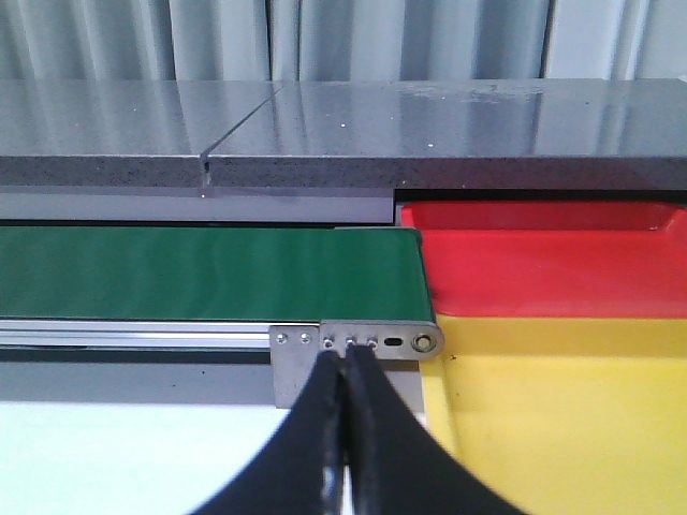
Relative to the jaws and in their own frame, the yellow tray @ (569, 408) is 6.0 inches right, 6.3 inches down and 8.0 inches forward.
